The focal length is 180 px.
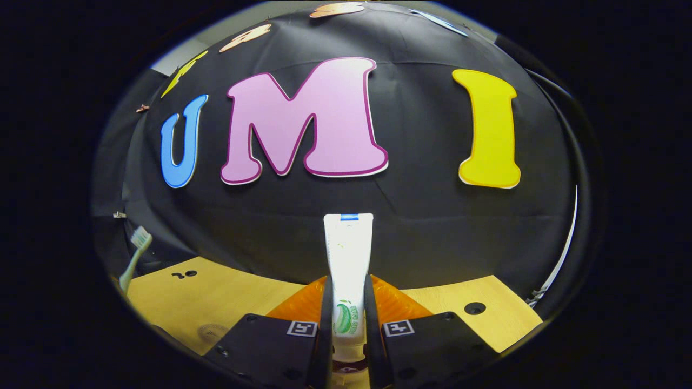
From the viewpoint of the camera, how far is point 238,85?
0.27 meters

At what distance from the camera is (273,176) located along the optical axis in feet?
1.09

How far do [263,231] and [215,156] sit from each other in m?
0.25

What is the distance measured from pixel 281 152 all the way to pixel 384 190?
0.22m

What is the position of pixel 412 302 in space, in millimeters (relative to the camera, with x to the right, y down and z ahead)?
(42, 75, 85)

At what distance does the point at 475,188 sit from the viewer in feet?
0.96

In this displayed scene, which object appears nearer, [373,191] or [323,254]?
[373,191]

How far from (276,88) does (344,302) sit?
42.6cm

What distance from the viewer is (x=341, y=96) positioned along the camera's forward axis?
0.28 metres

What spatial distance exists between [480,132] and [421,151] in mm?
150

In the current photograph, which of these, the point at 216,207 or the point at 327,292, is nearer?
the point at 327,292

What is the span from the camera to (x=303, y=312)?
0.08 meters

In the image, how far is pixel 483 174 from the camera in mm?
277

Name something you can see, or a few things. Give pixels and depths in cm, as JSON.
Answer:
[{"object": "white toothpaste tube", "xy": [348, 259], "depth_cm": 12.3}]

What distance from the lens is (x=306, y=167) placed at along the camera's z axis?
31.9cm

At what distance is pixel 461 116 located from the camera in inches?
10.09

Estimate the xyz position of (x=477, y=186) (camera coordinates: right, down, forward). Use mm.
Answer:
(278, -30, 291)

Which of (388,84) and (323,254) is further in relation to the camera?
(323,254)
